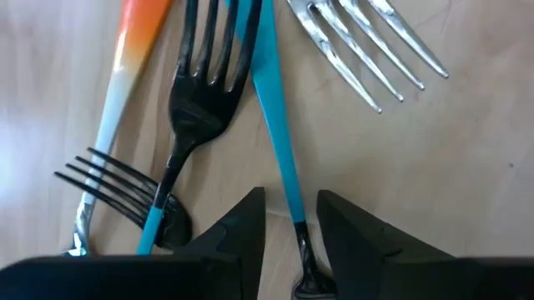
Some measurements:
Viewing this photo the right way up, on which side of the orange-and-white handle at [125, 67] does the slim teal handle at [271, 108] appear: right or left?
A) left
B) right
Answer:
B) right
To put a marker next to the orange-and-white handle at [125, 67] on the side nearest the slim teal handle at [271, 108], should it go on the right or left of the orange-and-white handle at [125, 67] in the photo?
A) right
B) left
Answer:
A) right
